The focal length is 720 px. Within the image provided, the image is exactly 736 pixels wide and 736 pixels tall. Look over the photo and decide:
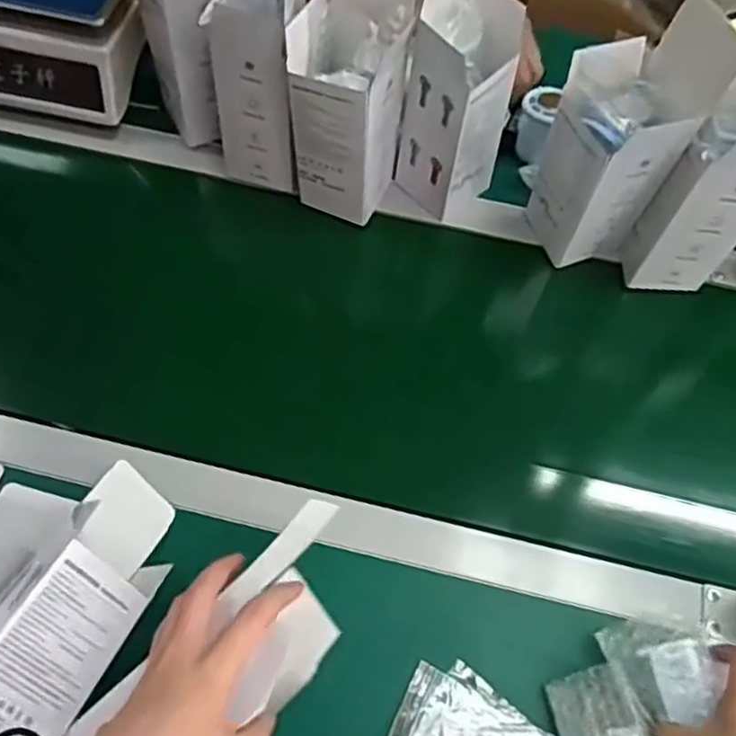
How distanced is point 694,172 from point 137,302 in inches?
27.25

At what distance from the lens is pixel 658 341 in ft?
2.52

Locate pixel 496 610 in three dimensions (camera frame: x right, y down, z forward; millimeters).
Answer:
(103, 194, 570)

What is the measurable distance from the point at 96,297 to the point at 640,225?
0.69m

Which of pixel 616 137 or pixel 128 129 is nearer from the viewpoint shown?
pixel 616 137

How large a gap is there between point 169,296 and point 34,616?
0.60 m

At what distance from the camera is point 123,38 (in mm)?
723

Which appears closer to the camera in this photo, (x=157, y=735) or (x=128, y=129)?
(x=157, y=735)

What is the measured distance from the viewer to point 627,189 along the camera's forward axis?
61.9 cm

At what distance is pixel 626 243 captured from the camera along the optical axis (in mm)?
703

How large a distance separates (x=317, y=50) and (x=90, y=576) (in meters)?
0.45

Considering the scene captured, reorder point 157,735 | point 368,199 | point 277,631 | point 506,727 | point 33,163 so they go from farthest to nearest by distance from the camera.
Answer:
point 33,163
point 368,199
point 506,727
point 277,631
point 157,735

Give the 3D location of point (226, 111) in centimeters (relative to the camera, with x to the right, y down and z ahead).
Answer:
(-13.0, -23.6, 67.3)

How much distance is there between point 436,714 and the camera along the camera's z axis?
0.51 meters

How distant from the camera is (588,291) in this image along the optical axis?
762 mm

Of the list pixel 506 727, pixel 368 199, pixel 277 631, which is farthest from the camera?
pixel 368 199

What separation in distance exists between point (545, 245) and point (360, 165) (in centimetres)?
20.2

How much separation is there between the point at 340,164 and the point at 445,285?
0.791 ft

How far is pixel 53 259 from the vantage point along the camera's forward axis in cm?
96.8

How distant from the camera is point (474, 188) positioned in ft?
2.41

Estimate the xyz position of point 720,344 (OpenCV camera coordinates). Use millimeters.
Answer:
(381, -25, 786)

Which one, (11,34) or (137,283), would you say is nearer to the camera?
(11,34)

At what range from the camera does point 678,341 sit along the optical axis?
30.26 inches
